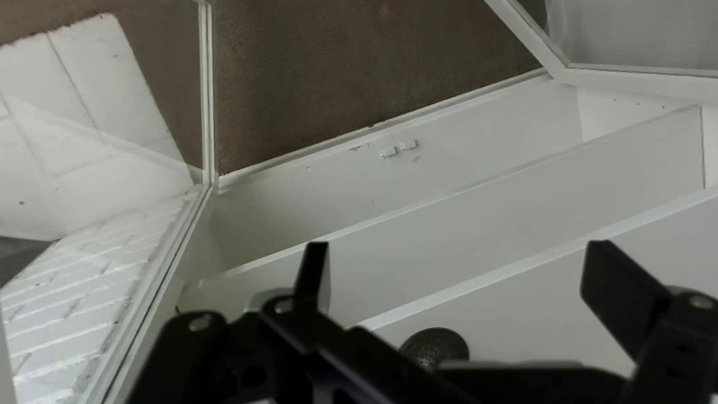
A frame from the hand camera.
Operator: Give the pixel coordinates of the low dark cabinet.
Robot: There isn't a low dark cabinet in this view.
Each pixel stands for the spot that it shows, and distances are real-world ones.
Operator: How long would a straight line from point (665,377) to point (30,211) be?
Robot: Roughly 152.2 cm
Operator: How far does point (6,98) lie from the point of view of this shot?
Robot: Roughly 119.7 cm
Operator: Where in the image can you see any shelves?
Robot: (503,220)
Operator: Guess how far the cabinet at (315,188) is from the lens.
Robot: Roughly 126.8 cm
